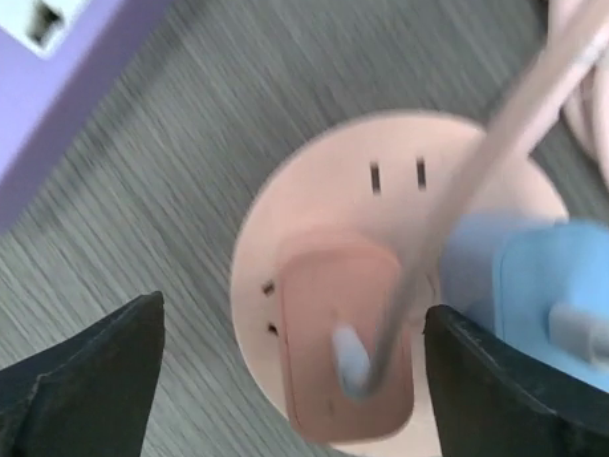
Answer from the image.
1. Which side of the pink plug near (342, 351), left or right from the camera's view, can a gripper come in from sideways with no risk of bumping the light-blue plug near (548, 292)?
left
2. If the robot visits the light-blue plug near (548, 292) first and then the round pink socket hub near (321, 186), which way does it travel between them, right or left?
left
